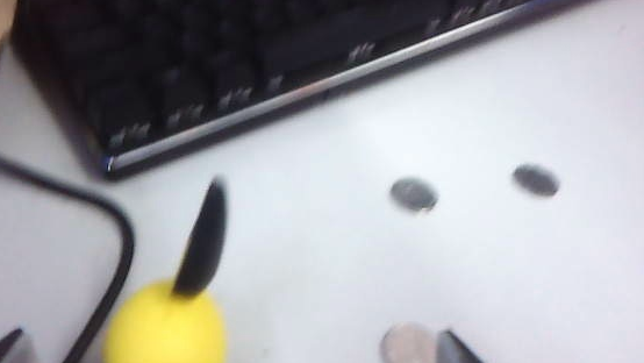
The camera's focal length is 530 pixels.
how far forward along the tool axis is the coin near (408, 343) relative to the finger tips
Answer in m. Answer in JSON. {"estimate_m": 0.049}
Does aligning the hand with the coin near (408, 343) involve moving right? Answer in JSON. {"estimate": true}
